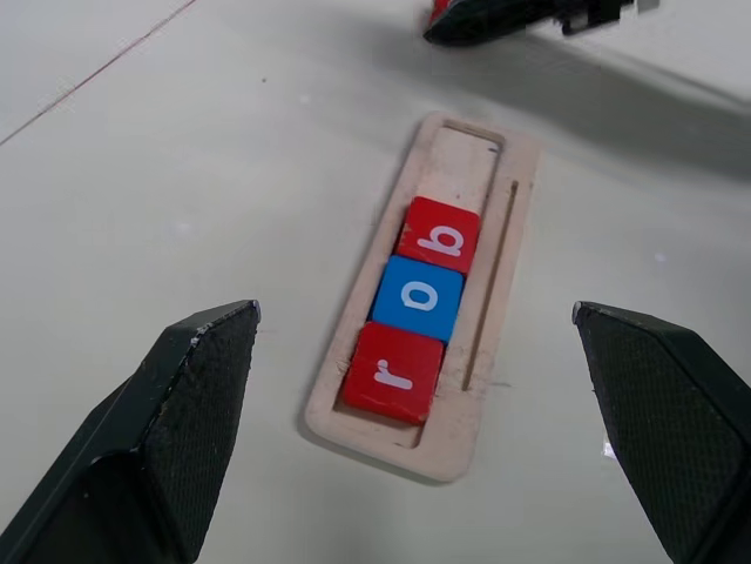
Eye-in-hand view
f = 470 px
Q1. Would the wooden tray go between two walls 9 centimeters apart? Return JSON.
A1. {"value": true}

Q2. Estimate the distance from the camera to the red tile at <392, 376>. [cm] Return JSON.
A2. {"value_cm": 15.7}

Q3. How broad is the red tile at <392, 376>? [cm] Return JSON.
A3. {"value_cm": 2.9}

